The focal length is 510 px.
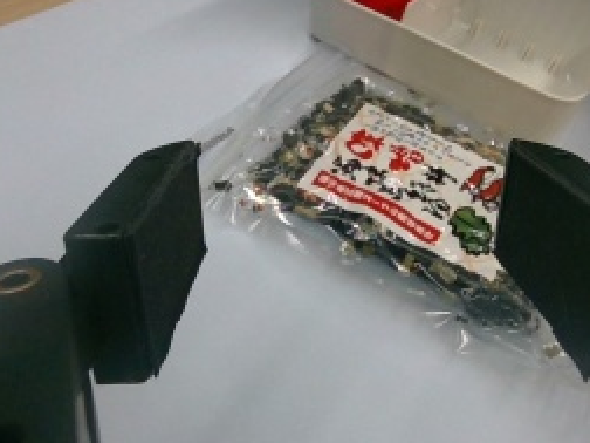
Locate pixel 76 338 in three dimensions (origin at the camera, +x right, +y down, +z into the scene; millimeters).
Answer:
(-27, 14, 64)

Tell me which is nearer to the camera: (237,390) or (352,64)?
(237,390)

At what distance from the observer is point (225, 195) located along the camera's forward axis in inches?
11.18

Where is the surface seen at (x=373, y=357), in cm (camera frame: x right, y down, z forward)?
(3.7, 6.4, 24.1)

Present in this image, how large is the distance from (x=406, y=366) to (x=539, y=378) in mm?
68

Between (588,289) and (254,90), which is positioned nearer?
(588,289)

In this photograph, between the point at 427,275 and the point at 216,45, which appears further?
the point at 216,45

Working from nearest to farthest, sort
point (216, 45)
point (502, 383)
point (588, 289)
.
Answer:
1. point (588, 289)
2. point (502, 383)
3. point (216, 45)

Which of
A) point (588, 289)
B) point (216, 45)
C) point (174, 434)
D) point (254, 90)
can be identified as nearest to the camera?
point (588, 289)

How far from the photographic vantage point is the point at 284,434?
21.4 centimetres

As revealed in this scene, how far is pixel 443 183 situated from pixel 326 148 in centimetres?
7.5

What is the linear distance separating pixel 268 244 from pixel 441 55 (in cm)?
18.7

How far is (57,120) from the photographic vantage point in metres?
0.318

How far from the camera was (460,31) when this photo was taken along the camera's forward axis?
0.445m

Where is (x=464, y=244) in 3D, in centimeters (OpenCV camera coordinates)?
(9.3, 1.3, 27.4)

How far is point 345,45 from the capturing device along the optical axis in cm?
39.3

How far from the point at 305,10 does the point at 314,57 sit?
90mm

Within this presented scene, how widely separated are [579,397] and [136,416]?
0.205 metres

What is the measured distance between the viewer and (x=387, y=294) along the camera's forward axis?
0.261m

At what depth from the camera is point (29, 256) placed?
25.9 centimetres

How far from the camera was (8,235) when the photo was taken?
262mm

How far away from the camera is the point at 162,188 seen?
83 millimetres

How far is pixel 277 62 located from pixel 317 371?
0.818ft
